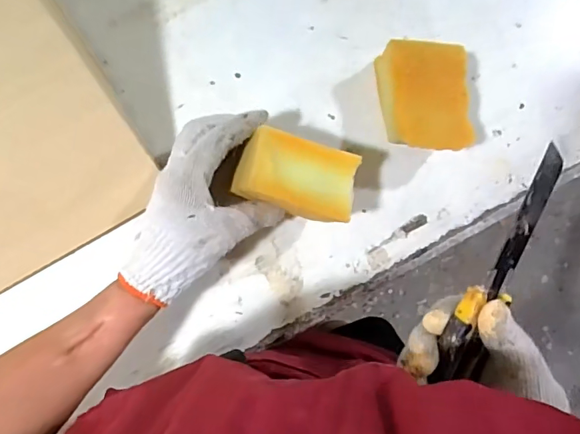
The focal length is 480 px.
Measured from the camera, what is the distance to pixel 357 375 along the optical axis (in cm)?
25.4

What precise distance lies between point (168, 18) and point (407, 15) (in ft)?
0.697

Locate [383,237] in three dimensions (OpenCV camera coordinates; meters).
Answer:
(0.081, 0.018, 0.420)

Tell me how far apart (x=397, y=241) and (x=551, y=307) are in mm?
1107

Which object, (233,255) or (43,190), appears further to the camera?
(233,255)

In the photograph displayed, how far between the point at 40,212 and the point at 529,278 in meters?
1.281

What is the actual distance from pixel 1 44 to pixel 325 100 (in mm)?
245

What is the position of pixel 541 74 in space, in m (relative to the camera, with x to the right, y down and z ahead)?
(0.226, -0.129, 0.436)

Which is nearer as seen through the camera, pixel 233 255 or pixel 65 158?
pixel 65 158

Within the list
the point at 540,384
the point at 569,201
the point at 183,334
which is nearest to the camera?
the point at 540,384

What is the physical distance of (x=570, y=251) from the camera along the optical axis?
1.315 meters

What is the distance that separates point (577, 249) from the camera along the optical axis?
4.306 feet

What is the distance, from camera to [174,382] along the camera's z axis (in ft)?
0.807

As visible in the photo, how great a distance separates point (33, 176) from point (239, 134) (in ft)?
0.518

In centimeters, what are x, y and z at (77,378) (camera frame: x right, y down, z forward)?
(-13.9, 10.6, 31.7)

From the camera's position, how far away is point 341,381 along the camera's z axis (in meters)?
0.242

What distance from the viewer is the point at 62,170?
0.365 metres

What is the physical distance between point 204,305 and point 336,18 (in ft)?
0.912

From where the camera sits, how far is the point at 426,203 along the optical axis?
424 millimetres

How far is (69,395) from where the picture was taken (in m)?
0.311

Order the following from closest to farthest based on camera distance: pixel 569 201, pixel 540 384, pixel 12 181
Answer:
pixel 540 384 < pixel 12 181 < pixel 569 201

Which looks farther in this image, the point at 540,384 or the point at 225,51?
the point at 225,51

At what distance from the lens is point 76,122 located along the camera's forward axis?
351 mm
